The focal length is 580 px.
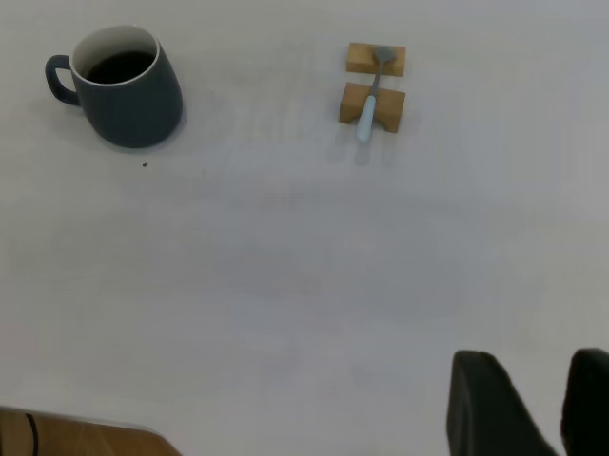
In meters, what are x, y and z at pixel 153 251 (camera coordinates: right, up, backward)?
(-0.130, -0.016, -0.514)

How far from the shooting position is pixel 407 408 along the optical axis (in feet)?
1.481

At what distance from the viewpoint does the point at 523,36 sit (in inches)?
25.72

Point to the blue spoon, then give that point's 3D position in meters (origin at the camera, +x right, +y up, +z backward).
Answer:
[371,96], at (0.069, 0.132, -0.558)

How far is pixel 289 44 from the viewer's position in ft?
2.102

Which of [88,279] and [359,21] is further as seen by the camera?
[359,21]

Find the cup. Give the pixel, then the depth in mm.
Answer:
(125,90), 504 mm

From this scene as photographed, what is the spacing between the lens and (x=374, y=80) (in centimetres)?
59.8

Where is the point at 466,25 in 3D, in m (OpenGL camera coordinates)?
(0.188, 0.236, -0.661)

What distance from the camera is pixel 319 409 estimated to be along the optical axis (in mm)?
450

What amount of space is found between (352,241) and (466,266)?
0.103 m

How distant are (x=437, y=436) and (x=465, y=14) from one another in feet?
1.550

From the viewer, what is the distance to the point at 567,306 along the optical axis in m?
0.496

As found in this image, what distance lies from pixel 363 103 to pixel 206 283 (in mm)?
238

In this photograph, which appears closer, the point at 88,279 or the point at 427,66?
the point at 88,279

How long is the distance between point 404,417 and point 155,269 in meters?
0.241

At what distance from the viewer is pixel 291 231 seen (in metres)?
0.527

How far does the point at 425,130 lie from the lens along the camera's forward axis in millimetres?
586

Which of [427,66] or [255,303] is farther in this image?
[427,66]
